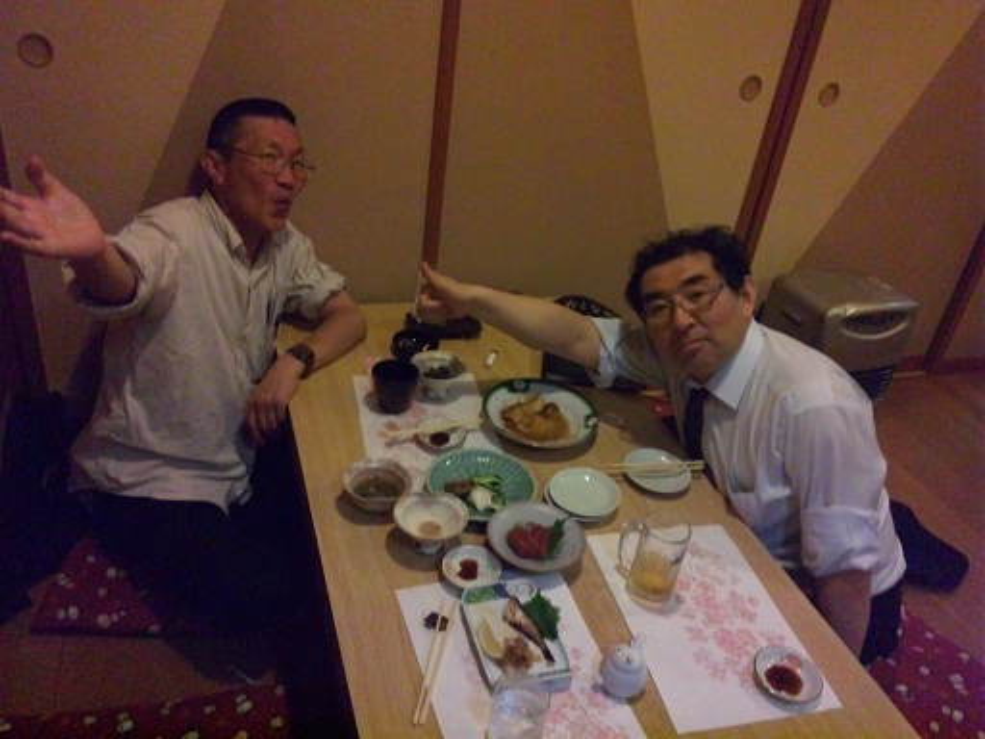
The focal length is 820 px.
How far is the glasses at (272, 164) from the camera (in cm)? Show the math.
Edges: (232, 152), (316, 169)
Real span ≈ 16.3 cm
Span in pixels = √((316 − 232)² + (169 − 152)²) = 86 px
Distance = focal length × real span ÷ span in pixels = 820 × 16.3 ÷ 86 = 155.4 cm
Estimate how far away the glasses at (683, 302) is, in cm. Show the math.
Edges: (642, 316), (720, 292)
Real span ≈ 13.2 cm
Span in pixels = √((720 − 642)² + (316 − 292)²) = 82 px
Distance = focal length × real span ÷ span in pixels = 820 × 13.2 ÷ 82 = 132.0 cm
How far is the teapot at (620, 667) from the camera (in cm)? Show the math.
Edges: (634, 636), (634, 697)
Real span ≈ 8.4 cm
Span in pixels = 697 − 636 = 61 px
Distance = focal length × real span ÷ span in pixels = 820 × 8.4 ÷ 61 = 112.9 cm
